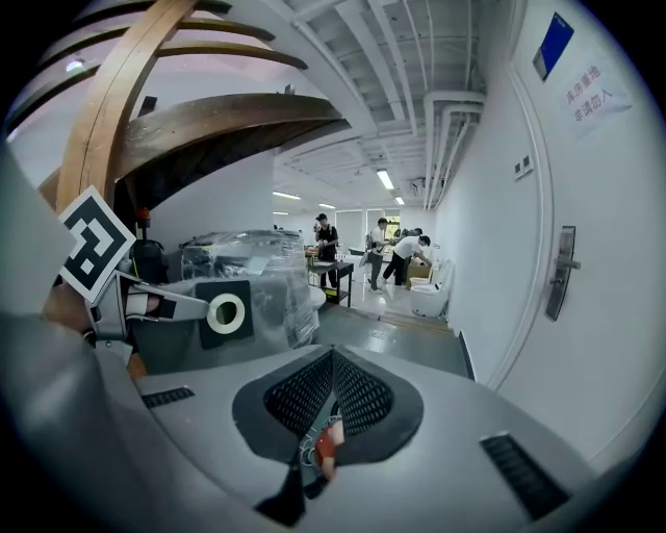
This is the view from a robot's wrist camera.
> Which is closer to the camera if you compare the spot at pixel (328, 318) and the spot at pixel (317, 156)?
spot at pixel (328, 318)
> Give the depth of the spot at pixel (381, 327) relative to the camera. I need it in centimeters. Leave out the unit.
170
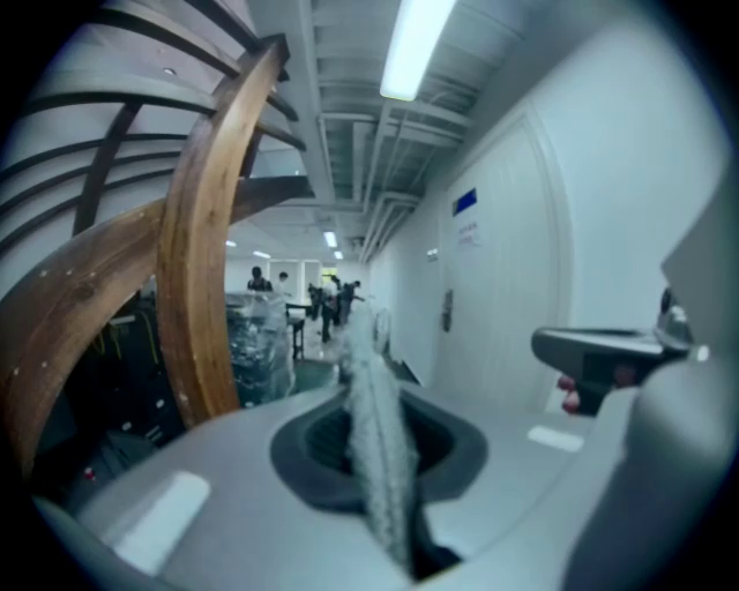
> Which is closer to the camera if you compare the spot at pixel (486, 197) and the spot at pixel (407, 221)?
spot at pixel (486, 197)
> Give the depth of the spot at pixel (395, 203) relative to the camera. I need it in centimeters. Leave out the unit.
202
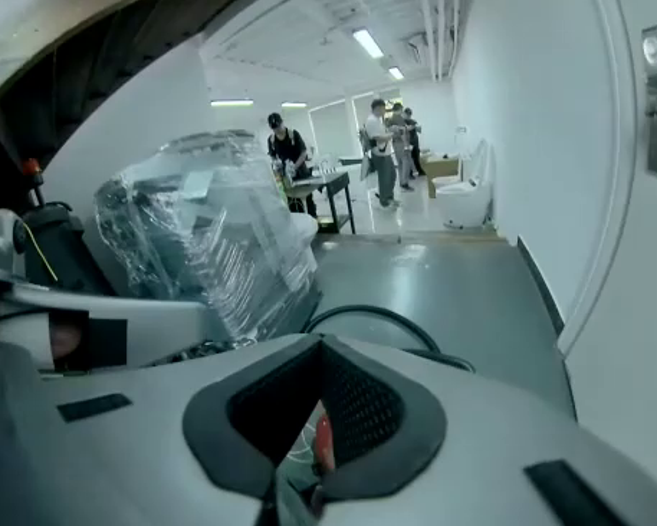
> Which is closer to the camera if you compare the spot at pixel (243, 32) and the spot at pixel (253, 289)?
spot at pixel (253, 289)
> Give the depth of the spot at pixel (444, 85) relative to the camera. I need it in centimeters. Leave out the unit.
353
